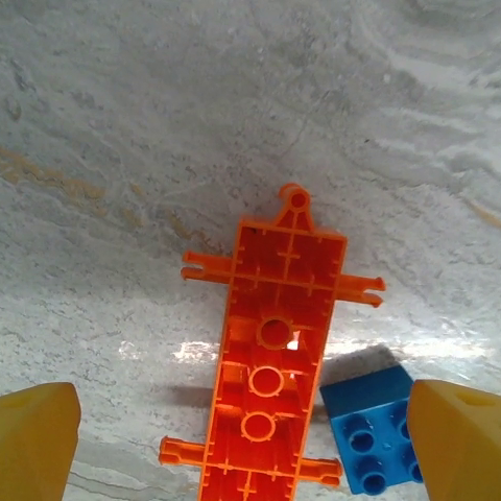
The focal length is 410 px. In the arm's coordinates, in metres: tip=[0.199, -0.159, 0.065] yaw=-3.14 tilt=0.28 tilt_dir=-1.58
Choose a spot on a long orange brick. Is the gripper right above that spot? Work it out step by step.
Long orange brick: pixel (272, 355)
Going straight down, the gripper lands at: (240, 334)
Gap right in the image ≈ 0.010 m
Gap up in the image ≈ -0.003 m
Image right, in the arm's axes = (cos(yaw), sin(yaw)) = (cos(-3.14), sin(-3.14)) = (-1.000, -0.002)
Image up, in the arm's axes = (-sin(yaw), cos(yaw)) = (0.002, -1.000)
Move = gap right × image right + gap up × image up = 0.010 × (-1.000, -0.002) + (-0.003) × (0.002, -1.000) = (-0.010, 0.003) m
New position = tip + move = (0.199, -0.159) + (-0.010, 0.003) = (0.189, -0.156) m
Distance to move = √((-0.010)² + 0.003²) = 0.010 m
Lined up (within 0.02 m)? 0.010 < 0.02, so yes
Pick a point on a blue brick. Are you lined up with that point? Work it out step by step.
Blue brick: pixel (372, 438)
Going straight down, the gripper lands at: (240, 334)
Gap right in the image ≈ 0.043 m
Gap up in the image ≈ -0.031 m
Image right, in the arm's axes = (cos(yaw), sin(yaw)) = (cos(-3.14), sin(-3.14)) = (-1.000, -0.002)
Image up, in the arm's axes = (-sin(yaw), cos(yaw)) = (0.002, -1.000)
Move = gap right × image right + gap up × image up = 0.043 × (-1.000, -0.002) + (-0.031) × (0.002, -1.000) = (-0.043, 0.031) m
New position = tip + move = (0.199, -0.159) + (-0.043, 0.031) = (0.156, -0.128) m
Distance to move = √((-0.043)² + 0.031²) = 0.053 m
Lined up (within 0.02 m)? 0.053 ≥ 0.02, so no
